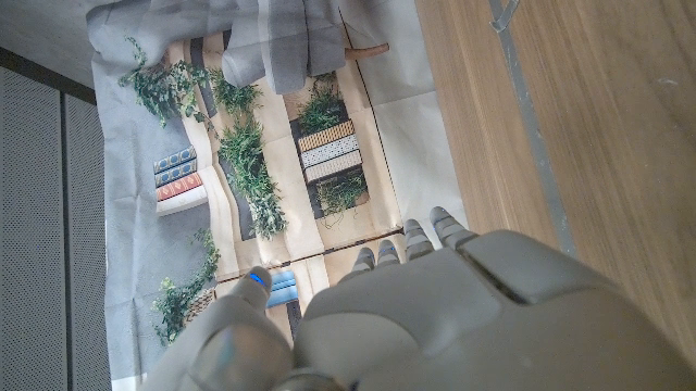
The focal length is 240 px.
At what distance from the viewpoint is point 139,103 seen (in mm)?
632

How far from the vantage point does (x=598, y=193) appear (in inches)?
6.49

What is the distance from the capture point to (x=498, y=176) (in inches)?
12.05

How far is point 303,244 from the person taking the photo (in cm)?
54.3

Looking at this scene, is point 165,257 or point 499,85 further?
point 165,257

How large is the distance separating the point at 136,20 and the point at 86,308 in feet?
3.842

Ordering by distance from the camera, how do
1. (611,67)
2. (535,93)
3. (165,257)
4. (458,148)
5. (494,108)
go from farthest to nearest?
(165,257) > (458,148) > (494,108) > (535,93) > (611,67)

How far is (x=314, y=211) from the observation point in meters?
0.530

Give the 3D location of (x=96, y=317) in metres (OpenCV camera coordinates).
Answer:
(-1.135, 0.489, 1.114)

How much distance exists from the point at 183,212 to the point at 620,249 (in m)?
0.737

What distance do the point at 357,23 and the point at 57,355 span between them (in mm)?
1624

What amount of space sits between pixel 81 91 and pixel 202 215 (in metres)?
1.295

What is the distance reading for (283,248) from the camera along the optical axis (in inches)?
21.89

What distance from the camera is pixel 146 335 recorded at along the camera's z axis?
21.36 inches

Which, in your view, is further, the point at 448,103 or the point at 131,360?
the point at 131,360

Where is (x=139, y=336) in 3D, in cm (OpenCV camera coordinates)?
(-45.7, 27.7, 54.4)

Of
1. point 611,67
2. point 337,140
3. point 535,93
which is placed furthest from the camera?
point 337,140

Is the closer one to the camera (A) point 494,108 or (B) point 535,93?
(B) point 535,93

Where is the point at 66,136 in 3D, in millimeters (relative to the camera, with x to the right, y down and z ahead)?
(-1319, -290, 1157)

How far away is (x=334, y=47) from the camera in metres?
0.564

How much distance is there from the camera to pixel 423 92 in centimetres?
51.7

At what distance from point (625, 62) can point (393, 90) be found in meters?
0.424

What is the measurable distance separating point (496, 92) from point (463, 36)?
0.108 meters
